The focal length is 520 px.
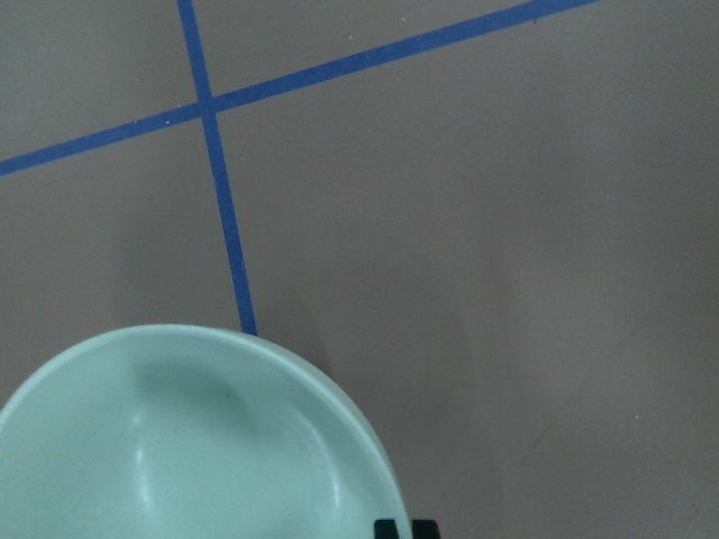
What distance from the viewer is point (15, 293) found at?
1.205ft

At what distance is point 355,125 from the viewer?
0.307 meters

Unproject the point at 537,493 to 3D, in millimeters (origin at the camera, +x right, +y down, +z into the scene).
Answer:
(99, 126, 289)

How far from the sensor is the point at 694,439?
27.0cm

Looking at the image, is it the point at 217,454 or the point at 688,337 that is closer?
the point at 217,454

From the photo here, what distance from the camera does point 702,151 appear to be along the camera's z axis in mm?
266

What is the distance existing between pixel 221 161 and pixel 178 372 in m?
0.171

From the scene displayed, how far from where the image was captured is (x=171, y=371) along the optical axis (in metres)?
0.195

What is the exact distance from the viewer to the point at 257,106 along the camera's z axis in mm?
321

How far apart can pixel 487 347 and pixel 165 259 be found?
210 mm

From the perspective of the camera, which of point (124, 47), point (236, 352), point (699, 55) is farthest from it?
point (124, 47)

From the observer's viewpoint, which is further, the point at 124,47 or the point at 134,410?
the point at 124,47

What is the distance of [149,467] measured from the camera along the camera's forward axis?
0.665 feet

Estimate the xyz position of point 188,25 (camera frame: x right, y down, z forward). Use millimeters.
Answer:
(-109, -155, 330)

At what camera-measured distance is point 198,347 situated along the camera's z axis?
0.191 m

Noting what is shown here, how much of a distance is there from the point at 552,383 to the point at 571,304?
45 mm

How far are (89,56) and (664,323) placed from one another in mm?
390

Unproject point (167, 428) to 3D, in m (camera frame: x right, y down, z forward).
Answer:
(-0.075, 0.063, 0.201)

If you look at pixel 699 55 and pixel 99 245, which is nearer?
pixel 699 55

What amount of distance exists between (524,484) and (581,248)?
13.5 cm

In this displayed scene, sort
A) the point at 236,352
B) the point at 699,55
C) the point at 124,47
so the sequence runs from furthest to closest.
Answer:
the point at 124,47 > the point at 699,55 > the point at 236,352

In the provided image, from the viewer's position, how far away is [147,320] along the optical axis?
34.3 cm

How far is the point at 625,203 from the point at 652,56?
0.078 m
